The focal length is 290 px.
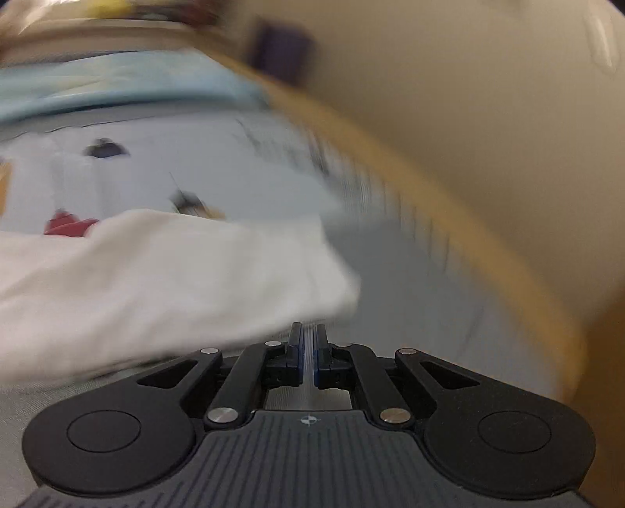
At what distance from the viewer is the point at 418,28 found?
2.115ft

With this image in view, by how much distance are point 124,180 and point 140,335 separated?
212 mm

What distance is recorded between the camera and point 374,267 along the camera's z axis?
1.028 feet

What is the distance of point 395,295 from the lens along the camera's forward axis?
0.959 feet

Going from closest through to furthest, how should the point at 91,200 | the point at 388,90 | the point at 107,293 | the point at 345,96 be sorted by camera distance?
the point at 107,293, the point at 91,200, the point at 388,90, the point at 345,96

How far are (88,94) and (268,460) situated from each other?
2.012ft

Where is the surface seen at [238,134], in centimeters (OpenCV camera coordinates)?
(-12.1, -21.5, 45.2)

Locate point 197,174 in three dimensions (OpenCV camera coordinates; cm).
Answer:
(-13.5, -10.6, 32.3)

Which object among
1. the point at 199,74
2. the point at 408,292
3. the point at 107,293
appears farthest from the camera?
the point at 199,74

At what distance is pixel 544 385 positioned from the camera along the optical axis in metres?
0.28

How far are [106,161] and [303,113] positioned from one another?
16.41 inches

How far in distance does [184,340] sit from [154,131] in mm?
365

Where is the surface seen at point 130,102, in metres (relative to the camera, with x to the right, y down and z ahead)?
(-0.333, -0.296, 0.408)

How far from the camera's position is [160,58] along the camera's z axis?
55.2 cm

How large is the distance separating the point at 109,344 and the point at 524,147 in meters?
0.89

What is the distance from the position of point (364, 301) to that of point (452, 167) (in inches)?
26.43

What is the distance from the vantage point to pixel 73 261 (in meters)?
0.14

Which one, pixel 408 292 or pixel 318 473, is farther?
pixel 408 292

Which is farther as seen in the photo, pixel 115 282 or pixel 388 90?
pixel 388 90

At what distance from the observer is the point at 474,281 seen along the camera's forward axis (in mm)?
388

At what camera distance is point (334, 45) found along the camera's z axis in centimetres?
84.0

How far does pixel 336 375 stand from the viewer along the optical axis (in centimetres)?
9.2
